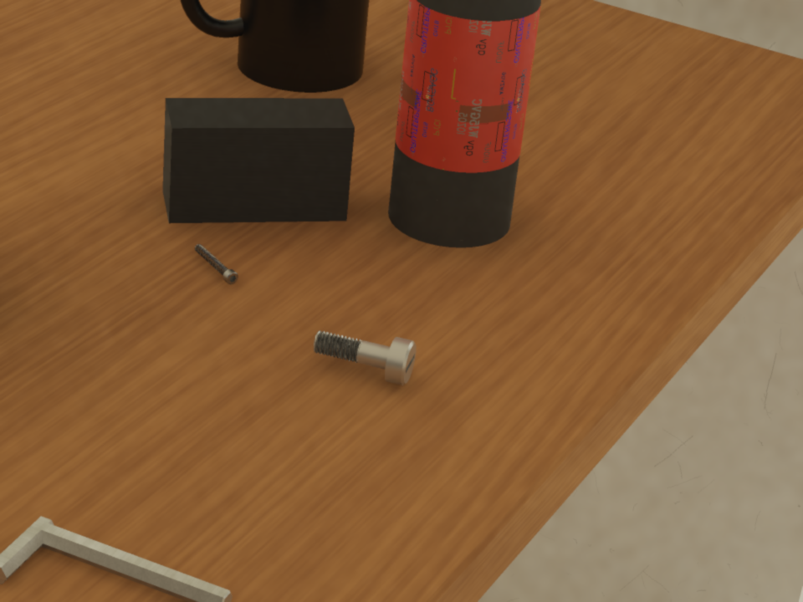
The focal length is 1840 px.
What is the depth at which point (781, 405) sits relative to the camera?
1282mm

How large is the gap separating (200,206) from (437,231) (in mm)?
112

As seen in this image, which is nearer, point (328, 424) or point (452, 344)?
point (328, 424)

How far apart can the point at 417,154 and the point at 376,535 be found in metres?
0.237

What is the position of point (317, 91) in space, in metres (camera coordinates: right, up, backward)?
(-0.046, 0.115, -1.012)

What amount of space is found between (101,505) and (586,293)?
27.1 cm

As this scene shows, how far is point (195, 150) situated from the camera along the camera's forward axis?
0.851m

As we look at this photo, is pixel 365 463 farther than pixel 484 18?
No

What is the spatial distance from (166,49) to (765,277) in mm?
449

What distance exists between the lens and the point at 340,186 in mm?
876

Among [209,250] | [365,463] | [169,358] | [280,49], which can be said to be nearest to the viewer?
[365,463]

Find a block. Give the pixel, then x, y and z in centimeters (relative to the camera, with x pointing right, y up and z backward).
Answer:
[257, 160], at (-6.7, 6.6, -86.0)

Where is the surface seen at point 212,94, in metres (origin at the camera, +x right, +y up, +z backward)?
(-0.102, 0.112, -0.997)

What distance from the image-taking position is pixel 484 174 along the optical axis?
85.6cm

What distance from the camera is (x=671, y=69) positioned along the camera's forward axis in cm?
108.7

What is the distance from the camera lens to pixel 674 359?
32.92 inches

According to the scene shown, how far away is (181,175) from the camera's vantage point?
85.6cm

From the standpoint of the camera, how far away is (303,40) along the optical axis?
0.995m
